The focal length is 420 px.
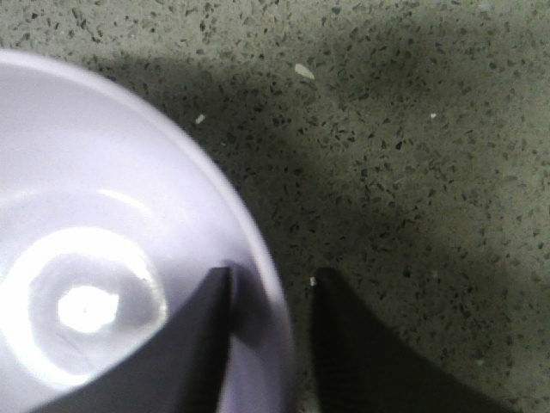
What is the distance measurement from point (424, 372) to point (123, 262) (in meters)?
0.094

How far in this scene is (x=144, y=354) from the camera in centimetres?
7.5

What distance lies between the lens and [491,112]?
14.0 centimetres

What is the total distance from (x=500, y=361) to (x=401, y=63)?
101 mm

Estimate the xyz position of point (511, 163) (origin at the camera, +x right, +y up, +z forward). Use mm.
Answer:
(77, 10, 139)

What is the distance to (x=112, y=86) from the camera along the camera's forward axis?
9.3 centimetres

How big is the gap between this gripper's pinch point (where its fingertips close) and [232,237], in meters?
0.026

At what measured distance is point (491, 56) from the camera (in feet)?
0.461

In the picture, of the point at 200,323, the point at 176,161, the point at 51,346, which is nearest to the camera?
the point at 200,323

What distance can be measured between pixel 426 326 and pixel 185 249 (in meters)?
0.081

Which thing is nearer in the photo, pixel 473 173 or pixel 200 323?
pixel 200 323

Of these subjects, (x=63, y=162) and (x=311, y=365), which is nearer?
(x=63, y=162)

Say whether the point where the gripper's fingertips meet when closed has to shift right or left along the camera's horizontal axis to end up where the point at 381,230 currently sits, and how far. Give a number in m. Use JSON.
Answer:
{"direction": "right", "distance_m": 0.035}

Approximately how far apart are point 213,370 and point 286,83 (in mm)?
92

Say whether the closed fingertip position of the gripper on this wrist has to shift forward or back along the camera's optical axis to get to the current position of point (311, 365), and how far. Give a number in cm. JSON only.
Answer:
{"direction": "forward", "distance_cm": 1.9}

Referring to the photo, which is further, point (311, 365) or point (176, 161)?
point (311, 365)

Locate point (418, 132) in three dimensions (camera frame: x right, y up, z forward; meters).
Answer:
(0.048, 0.020, 0.140)

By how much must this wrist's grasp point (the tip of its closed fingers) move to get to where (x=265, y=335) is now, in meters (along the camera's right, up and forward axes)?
(-0.002, -0.001, -0.026)

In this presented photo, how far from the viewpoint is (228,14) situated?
14.2cm

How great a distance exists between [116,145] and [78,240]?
4.1 cm

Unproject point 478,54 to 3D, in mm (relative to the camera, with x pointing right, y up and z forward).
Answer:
(67, 45, 141)

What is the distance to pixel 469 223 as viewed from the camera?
0.139m

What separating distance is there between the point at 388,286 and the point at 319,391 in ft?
0.151

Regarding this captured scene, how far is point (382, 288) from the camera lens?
140mm

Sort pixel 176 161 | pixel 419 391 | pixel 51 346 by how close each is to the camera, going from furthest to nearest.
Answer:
pixel 51 346
pixel 176 161
pixel 419 391

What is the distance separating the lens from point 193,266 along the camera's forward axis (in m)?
0.124

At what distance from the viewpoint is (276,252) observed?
0.460 ft
